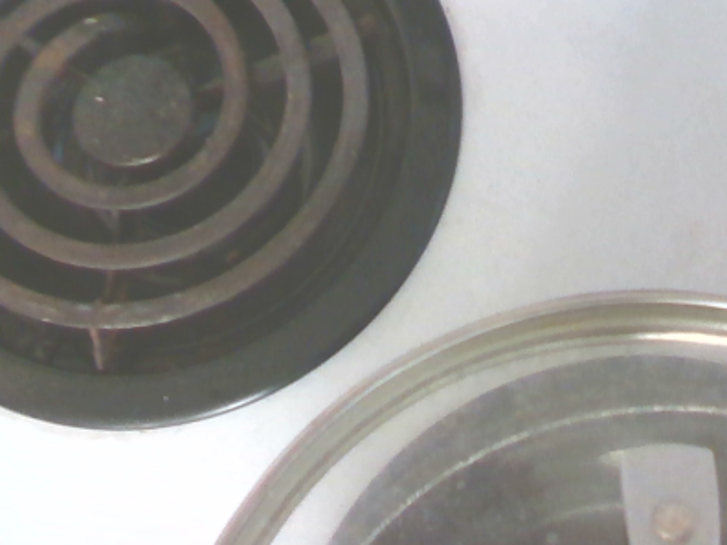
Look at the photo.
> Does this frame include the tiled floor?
No.
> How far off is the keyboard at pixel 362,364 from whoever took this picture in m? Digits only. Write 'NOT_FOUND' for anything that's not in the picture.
NOT_FOUND
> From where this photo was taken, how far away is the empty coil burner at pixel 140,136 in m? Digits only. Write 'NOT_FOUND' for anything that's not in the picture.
0.336
